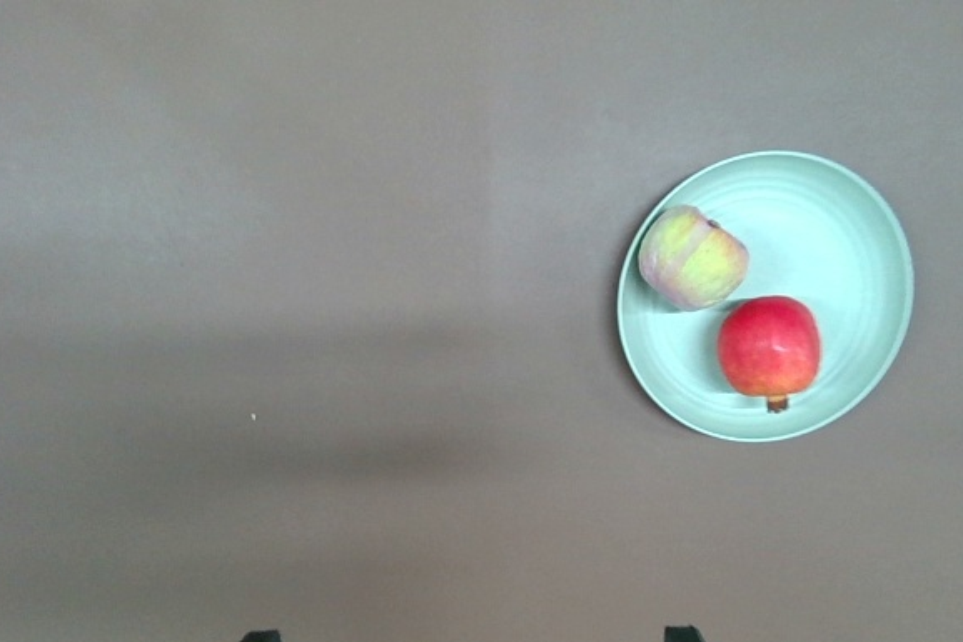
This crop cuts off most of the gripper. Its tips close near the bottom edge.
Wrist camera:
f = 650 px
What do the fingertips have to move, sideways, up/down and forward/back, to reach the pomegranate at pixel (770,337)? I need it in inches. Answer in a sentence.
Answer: I can touch the pomegranate at pixel (770,337) with my fingertips by moving 7.7 inches right, 2.8 inches up and 12.1 inches forward.
